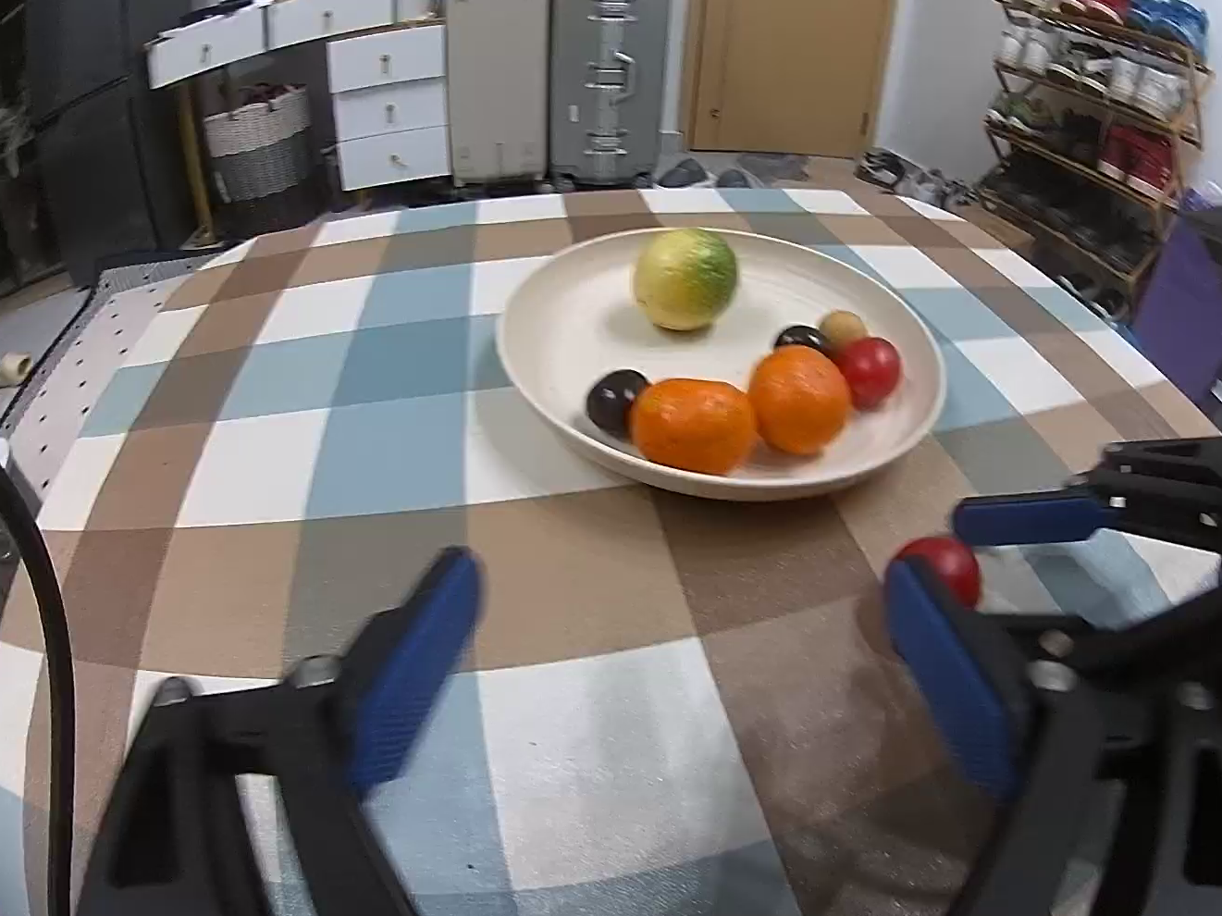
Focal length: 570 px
1. If this photo were flipped left-to-right, would the orange at <685, 422> be to the right or left of the red fruit at <870, 364>?
right
2. If I drag the red fruit at <870, 364> straight away from the orange at <685, 422>, which way does it move in the image, left or right?
right
